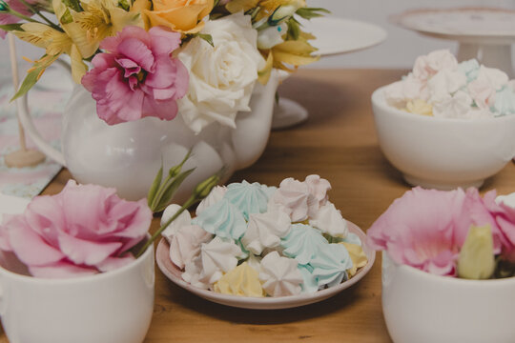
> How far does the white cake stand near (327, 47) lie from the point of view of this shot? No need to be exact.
It's roughly 118cm from the lens.
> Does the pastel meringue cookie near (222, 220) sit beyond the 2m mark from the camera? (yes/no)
no
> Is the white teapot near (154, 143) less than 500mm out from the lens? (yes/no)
no
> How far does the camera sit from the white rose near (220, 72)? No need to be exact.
About 83cm.
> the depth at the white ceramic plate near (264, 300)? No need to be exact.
The white ceramic plate near (264, 300) sits about 71cm away.
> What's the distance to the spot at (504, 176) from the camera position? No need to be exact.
Somewhere near 101cm.
